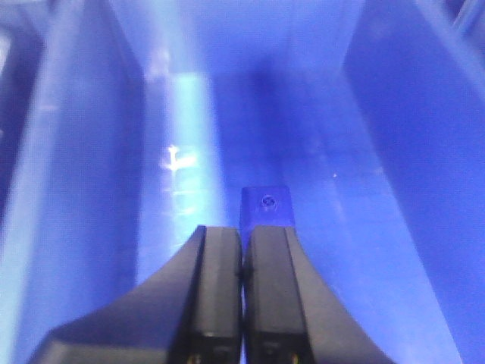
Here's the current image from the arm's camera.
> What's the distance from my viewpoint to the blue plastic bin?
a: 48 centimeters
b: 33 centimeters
a
